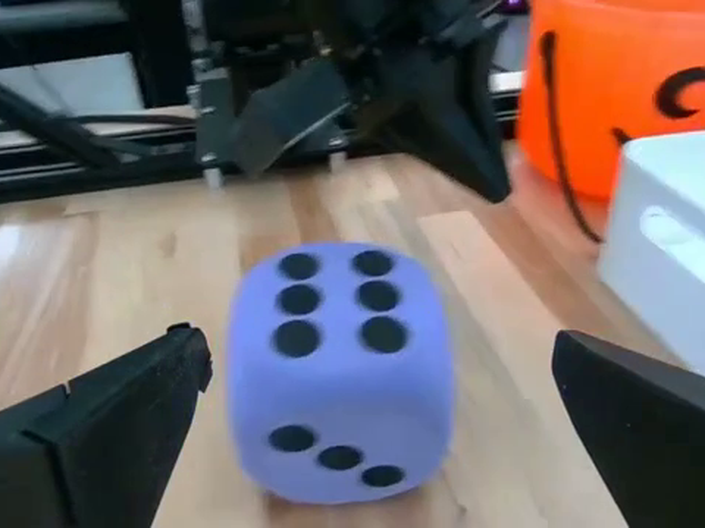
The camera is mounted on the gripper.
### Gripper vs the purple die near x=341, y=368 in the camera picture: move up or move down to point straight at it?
down

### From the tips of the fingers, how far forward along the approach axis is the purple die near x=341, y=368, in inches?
1.4

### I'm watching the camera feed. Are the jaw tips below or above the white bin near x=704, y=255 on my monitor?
Below.

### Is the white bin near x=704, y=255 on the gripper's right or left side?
right

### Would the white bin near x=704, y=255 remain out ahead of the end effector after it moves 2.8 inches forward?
Yep.

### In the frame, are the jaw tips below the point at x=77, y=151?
Yep.

